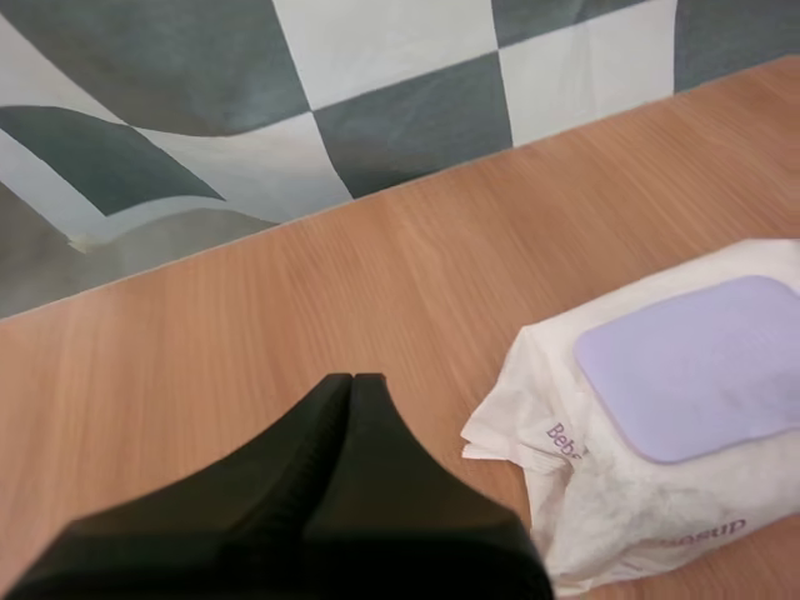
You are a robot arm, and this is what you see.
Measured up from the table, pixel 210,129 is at eight centimetres.
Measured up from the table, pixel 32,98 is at thirteen centimetres.
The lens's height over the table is twenty-eight centimetres.
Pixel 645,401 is eight centimetres above the table.
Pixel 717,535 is five centimetres above the table.
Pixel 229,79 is eleven centimetres above the table.
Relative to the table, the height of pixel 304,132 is six centimetres.
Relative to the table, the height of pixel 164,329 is zero centimetres.
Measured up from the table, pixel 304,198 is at zero centimetres.
